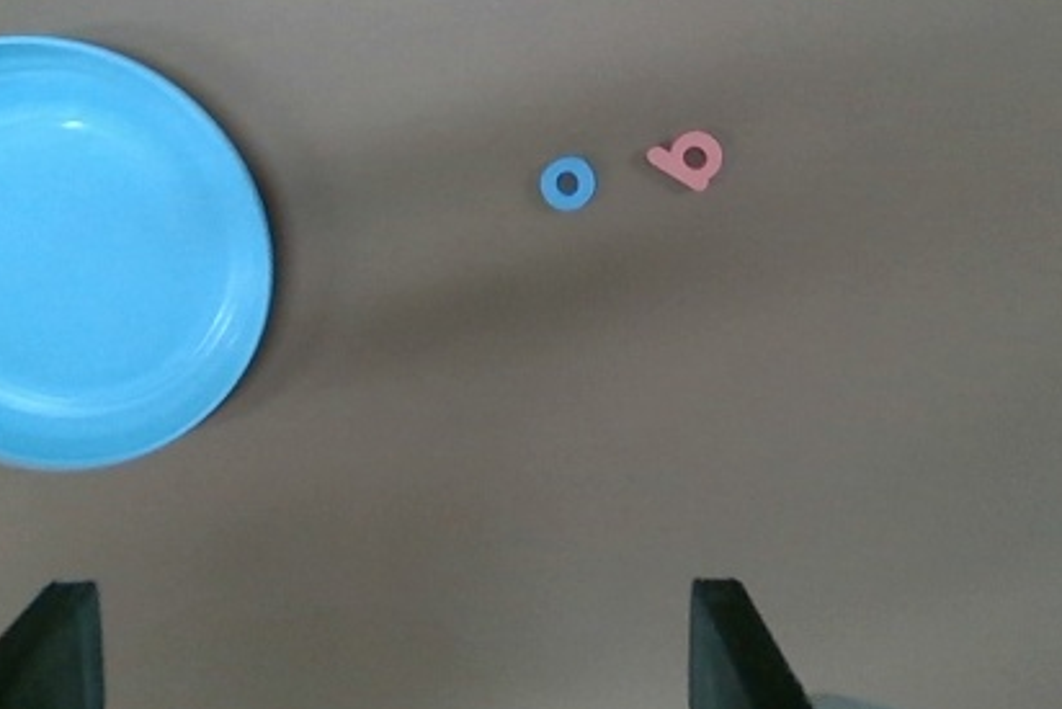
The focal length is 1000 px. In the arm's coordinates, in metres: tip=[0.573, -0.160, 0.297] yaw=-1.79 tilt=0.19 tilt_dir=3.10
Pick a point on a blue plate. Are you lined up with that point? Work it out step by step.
Blue plate: pixel (42, 251)
Going straight down, the gripper lands at: (415, 178)
Offset right in the picture ≈ -0.171 m
Offset up in the picture ≈ -0.027 m
Picture right, in the arm's axes = (cos(yaw), sin(yaw)) = (cos(-1.79), sin(-1.79)) = (-0.217, -0.976)
Picture up, in the arm's axes = (-sin(yaw), cos(yaw)) = (0.976, -0.217)
Move = offset right × picture right + offset up × picture up = -0.171 × (-0.217, -0.976) + (-0.027) × (0.976, -0.217) = (0.011, 0.173) m
Goal = tip + move = (0.573, -0.160) + (0.011, 0.173) = (0.584, 0.013) m
Distance to move = √(0.011² + 0.173²) = 0.173 m
Lined up (within 0.02 m)? 0.173 ≥ 0.02, so no
